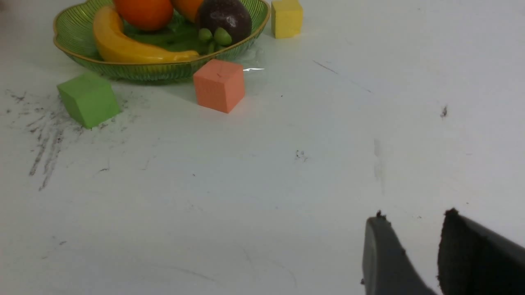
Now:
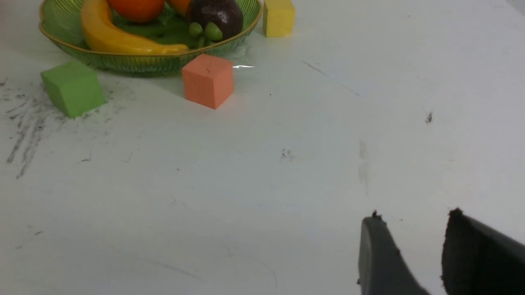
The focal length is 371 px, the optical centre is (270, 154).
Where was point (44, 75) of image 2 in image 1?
[61, 87]
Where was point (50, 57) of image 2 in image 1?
[66, 70]
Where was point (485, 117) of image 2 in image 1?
[501, 109]
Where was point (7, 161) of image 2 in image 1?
[29, 174]
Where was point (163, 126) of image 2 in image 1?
[177, 132]
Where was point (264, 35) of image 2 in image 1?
[273, 36]
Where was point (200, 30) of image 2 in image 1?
[209, 35]
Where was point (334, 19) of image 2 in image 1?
[343, 16]
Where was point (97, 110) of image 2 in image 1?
[112, 119]
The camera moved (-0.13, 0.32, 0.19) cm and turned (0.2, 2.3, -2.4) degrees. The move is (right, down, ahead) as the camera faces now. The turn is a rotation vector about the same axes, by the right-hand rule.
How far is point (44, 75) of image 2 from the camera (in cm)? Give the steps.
In image 1: (61, 87)
Lens distortion: small
With the camera's turn undone = (61, 87) rotated by (-0.2, -2.3, 2.4) degrees = (44, 78)
Shift in y = 78 − 75 = 3 px, too small to triangulate
Estimated depth ≈ 32.5 cm
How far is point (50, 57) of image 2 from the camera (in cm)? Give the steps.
In image 1: (66, 70)
Lens distortion: small
With the camera's turn undone = (66, 70) rotated by (-0.2, -2.3, 2.4) degrees = (50, 60)
Shift in y = 60 − 57 = 3 px, too small to triangulate
Estimated depth ≈ 41.8 cm
